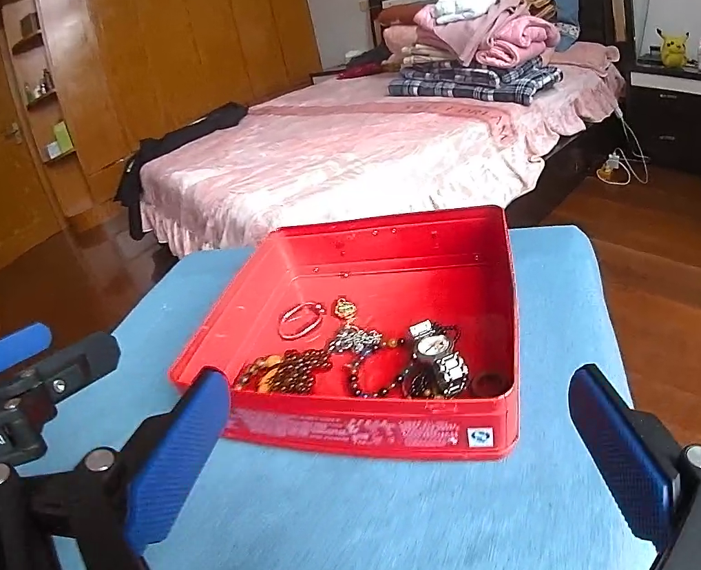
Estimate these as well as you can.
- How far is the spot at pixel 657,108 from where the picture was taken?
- About 1.37 m from the camera.
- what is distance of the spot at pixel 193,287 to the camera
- The spot at pixel 193,287 sits about 0.55 m away.
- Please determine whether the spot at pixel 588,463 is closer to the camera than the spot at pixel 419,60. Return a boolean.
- true
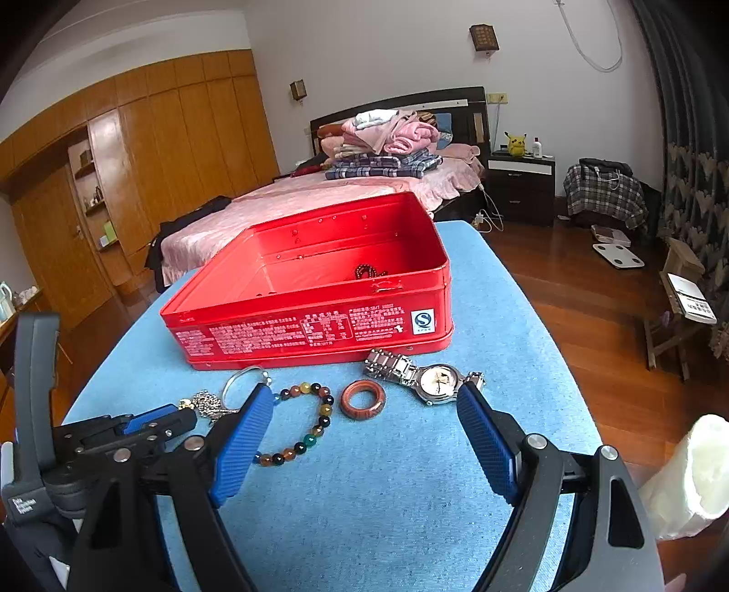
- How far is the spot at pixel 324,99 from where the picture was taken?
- About 2.39 m from the camera.
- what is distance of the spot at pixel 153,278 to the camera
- The spot at pixel 153,278 sits about 2.45 m away.
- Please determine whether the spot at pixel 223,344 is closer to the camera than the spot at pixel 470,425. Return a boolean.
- false
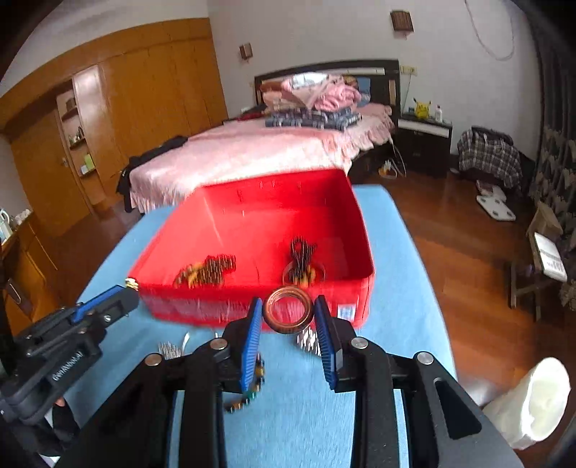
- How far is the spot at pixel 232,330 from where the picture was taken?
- About 0.09 m from the camera.
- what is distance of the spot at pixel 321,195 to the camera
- The spot at pixel 321,195 sits about 0.35 m away.
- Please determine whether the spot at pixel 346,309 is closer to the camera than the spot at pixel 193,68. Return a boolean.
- true
